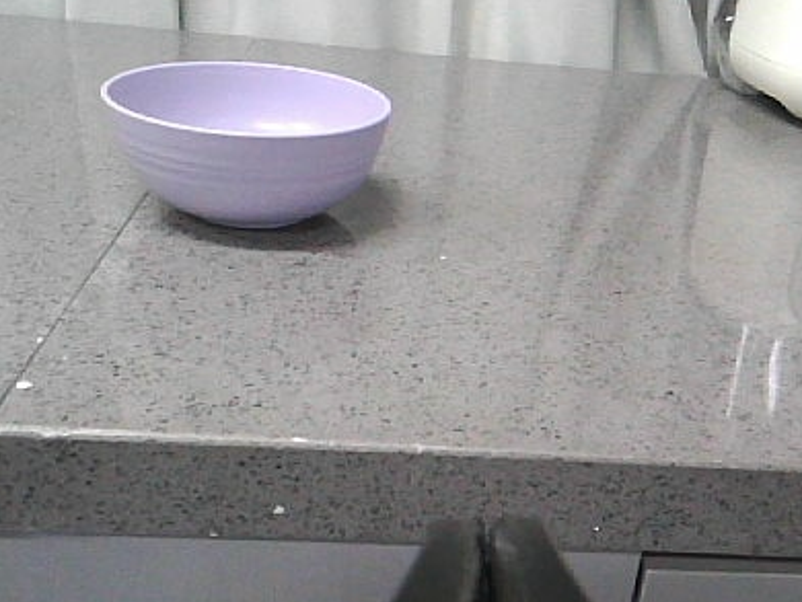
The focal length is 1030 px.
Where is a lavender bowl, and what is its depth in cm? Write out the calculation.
Position in the image: (241, 144)
Edge pixels: (122, 144), (379, 144)
Apparent size = 379 − 122 = 257 px
Actual size ≈ 11.4 cm
Depth = focal length × actual size ÷ apparent size = 1030 × 11.4 ÷ 257 = 45.7 cm
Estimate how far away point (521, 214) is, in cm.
55.7
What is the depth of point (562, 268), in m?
0.494
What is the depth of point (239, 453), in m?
0.337
